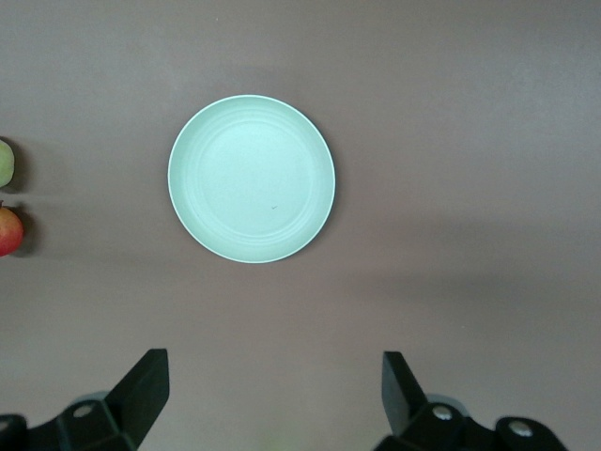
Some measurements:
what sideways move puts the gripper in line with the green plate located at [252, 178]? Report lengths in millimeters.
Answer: Around 57 mm left.
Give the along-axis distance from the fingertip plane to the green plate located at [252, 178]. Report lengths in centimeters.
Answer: 35.6 cm in the pointing direction.
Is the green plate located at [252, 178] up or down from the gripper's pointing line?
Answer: Move the gripper up.
